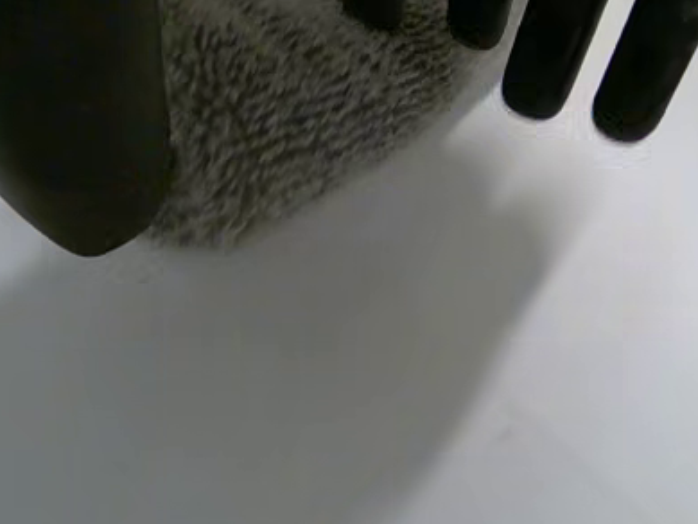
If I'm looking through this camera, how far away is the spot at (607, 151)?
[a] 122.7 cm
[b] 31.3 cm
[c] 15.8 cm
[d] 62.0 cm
b
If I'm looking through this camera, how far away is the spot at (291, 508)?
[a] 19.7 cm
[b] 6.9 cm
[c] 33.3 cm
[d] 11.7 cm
a
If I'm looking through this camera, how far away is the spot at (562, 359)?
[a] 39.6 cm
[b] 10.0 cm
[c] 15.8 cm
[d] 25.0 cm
d
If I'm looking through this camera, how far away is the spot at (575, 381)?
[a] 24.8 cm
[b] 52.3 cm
a
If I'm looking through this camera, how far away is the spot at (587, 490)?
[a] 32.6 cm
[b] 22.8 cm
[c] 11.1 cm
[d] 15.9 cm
b
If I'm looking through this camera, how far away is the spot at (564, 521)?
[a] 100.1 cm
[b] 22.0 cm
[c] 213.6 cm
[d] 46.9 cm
b
